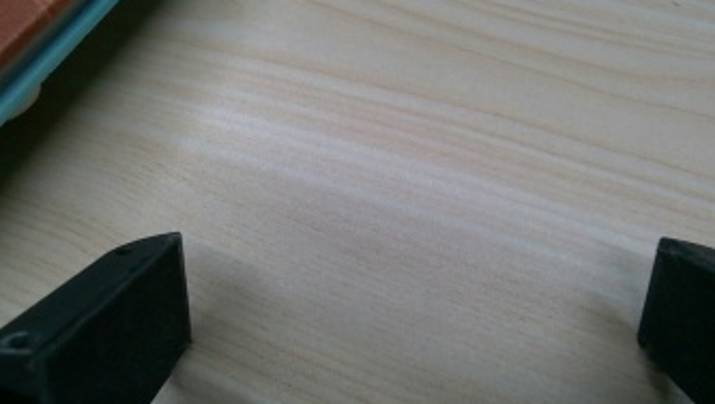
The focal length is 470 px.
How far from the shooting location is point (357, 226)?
0.11m

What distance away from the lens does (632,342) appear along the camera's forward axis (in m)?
0.09

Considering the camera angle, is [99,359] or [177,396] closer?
[99,359]

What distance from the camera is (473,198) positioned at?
0.11 metres

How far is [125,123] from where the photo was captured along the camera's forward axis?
122mm

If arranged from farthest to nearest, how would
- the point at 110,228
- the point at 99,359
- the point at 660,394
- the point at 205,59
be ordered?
the point at 205,59, the point at 110,228, the point at 660,394, the point at 99,359

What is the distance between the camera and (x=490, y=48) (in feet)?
0.43

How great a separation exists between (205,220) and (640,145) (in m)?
0.11

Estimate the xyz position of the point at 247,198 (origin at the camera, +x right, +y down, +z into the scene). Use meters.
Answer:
(-0.026, -0.001, 0.110)

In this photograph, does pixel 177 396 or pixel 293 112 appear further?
pixel 293 112

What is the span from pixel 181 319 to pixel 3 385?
3.0cm

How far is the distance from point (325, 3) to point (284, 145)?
0.05 m

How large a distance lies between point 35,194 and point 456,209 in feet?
0.33

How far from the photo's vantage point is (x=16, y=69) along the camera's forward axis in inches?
3.72

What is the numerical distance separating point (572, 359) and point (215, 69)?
0.11 m

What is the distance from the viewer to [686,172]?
11.1 cm

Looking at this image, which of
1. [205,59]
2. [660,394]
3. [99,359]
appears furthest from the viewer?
[205,59]

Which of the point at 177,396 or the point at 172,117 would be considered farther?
the point at 172,117

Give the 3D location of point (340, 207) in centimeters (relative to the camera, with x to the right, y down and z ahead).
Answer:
(-0.4, 0.1, 10.9)

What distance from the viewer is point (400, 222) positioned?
106 millimetres

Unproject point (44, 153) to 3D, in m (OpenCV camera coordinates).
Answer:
(-0.078, -0.012, 0.118)

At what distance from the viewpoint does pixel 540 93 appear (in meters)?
0.12

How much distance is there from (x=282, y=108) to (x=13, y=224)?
6.8 cm
